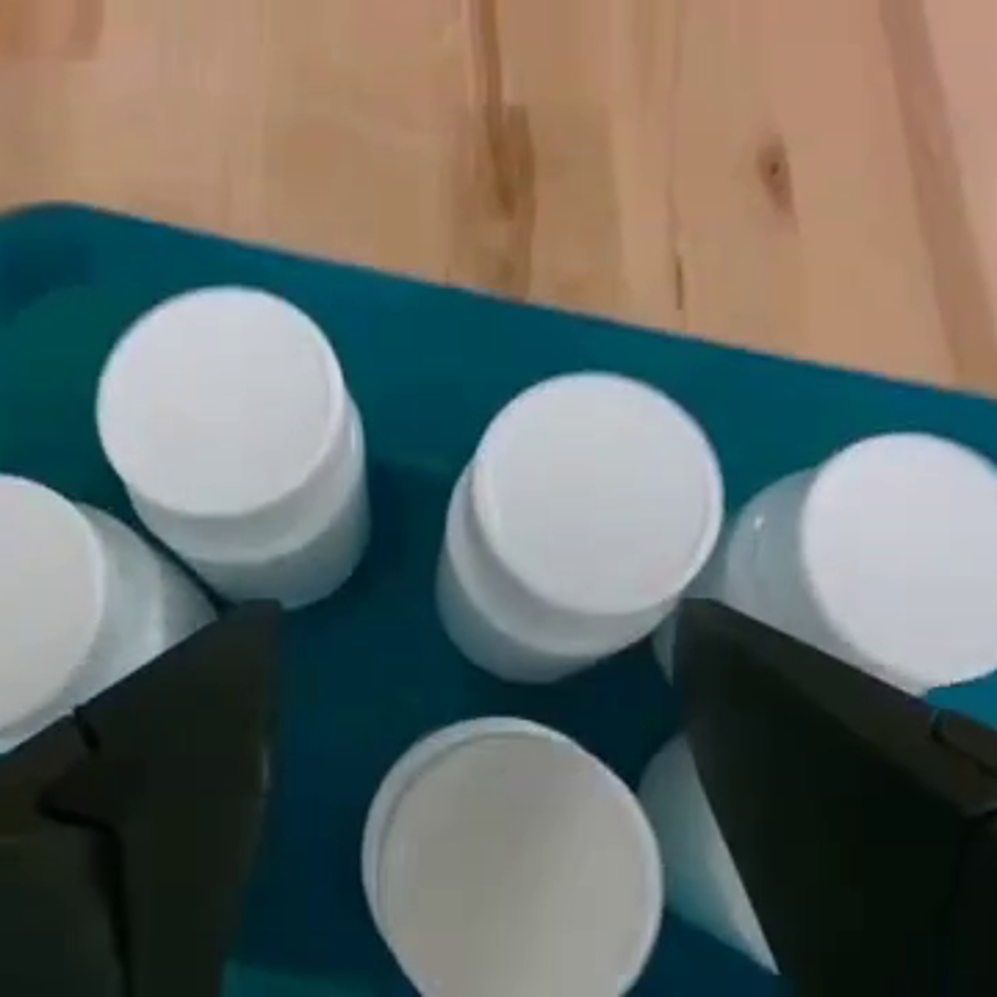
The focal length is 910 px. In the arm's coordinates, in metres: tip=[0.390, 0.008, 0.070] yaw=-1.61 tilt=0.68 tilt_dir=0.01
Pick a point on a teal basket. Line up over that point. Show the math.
Teal basket: at (45, 281)
Where the gripper would land: (477, 705)
Offset right in the image ≈ -0.071 m
Offset up in the image ≈ 0.062 m
Image right, in the arm's axes = (cos(yaw), sin(yaw)) = (cos(-1.61), sin(-1.61)) = (-0.039, -0.999)
Image up, in the arm's axes = (-sin(yaw), cos(yaw)) = (0.999, -0.039)
Move = offset right × image right + offset up × image up = -0.071 × (-0.039, -0.999) + 0.062 × (0.999, -0.039) = (0.065, 0.069) m
Target = tip + move = (0.390, 0.008) + (0.065, 0.069) = (0.455, 0.077) m
Distance to move = √(0.065² + 0.069²) = 0.095 m
Lined up to begin with (within 0.02 m)? 0.095 ≥ 0.02, so no
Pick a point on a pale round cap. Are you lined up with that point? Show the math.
Pale round cap: at (599, 494)
Where the gripper would land: (477, 705)
Offset right in the image ≈ 0.015 m
Offset up in the image ≈ 0.023 m
Image right, in the arm's axes = (cos(yaw), sin(yaw)) = (cos(-1.61), sin(-1.61)) = (-0.039, -0.999)
Image up, in the arm's axes = (-sin(yaw), cos(yaw)) = (0.999, -0.039)
Move = offset right × image right + offset up × image up = 0.015 × (-0.039, -0.999) + 0.023 × (0.999, -0.039) = (0.022, -0.016) m
Target = tip + move = (0.390, 0.008) + (0.022, -0.016) = (0.412, -0.008) m
Distance to move = √(0.022² + (-0.016)²) = 0.027 m
Lined up (within 0.02 m)? 0.027 ≥ 0.02, so no
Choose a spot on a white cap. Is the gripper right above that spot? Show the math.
White cap: at (513, 882)
Where the gripper would land: (477, 705)
Offset right in the image ≈ 0.002 m
Offset up in the image ≈ -0.028 m
Image right, in the arm's axes = (cos(yaw), sin(yaw)) = (cos(-1.61), sin(-1.61)) = (-0.039, -0.999)
Image up, in the arm's axes = (-sin(yaw), cos(yaw)) = (0.999, -0.039)
Move = offset right × image right + offset up × image up = 0.002 × (-0.039, -0.999) + (-0.028) × (0.999, -0.039) = (-0.028, -0.001) m
Target = tip + move = (0.390, 0.008) + (-0.028, -0.001) = (0.362, 0.007) m
Distance to move = √((-0.028)² + (-0.001)²) = 0.028 m
Lined up (within 0.02 m)? 0.028 ≥ 0.02, so no
